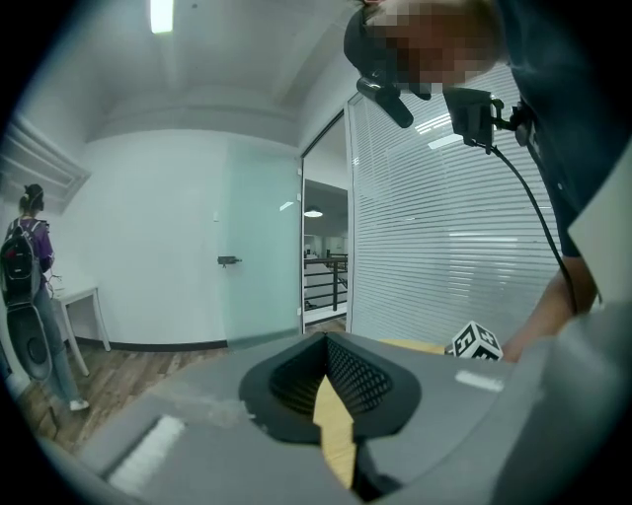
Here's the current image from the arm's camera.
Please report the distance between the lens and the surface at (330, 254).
The camera is 233 centimetres from the surface at (330, 254).
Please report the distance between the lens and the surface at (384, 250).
The camera is 79 centimetres from the surface at (384, 250).
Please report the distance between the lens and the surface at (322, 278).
The camera is 241 centimetres from the surface at (322, 278).
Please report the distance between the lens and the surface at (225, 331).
The camera is 137 centimetres from the surface at (225, 331).
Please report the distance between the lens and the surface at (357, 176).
The camera is 91 centimetres from the surface at (357, 176).
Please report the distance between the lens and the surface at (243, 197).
The camera is 143 centimetres from the surface at (243, 197).
